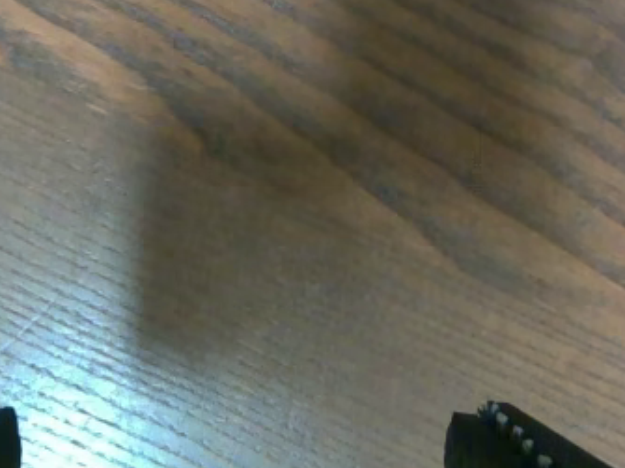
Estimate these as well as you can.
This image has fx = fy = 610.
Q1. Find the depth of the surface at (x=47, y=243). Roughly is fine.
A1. 0.16 meters

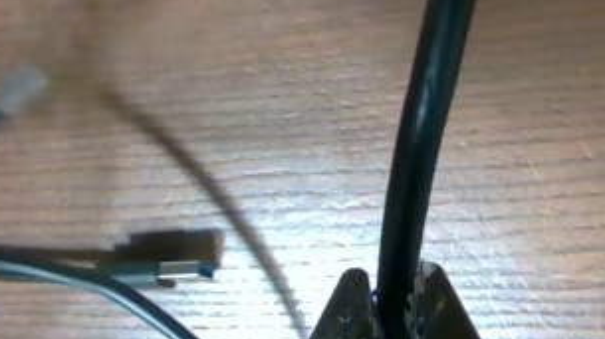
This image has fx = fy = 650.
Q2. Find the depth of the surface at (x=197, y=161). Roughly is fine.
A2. 0.20 meters

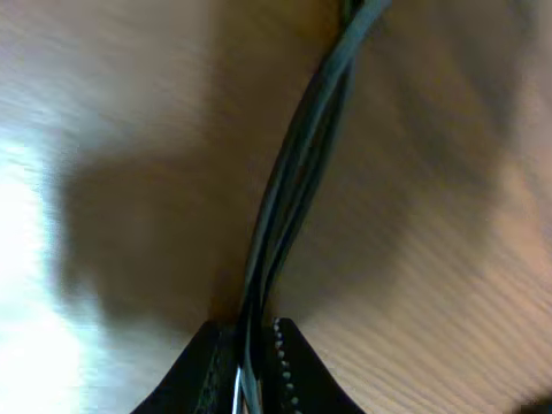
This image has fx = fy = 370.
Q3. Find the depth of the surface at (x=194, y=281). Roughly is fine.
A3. 0.09 meters

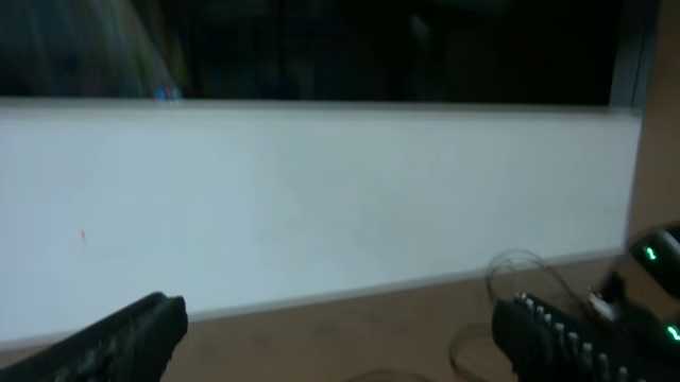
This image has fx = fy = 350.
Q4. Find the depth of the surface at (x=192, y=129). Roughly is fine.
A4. 0.57 meters

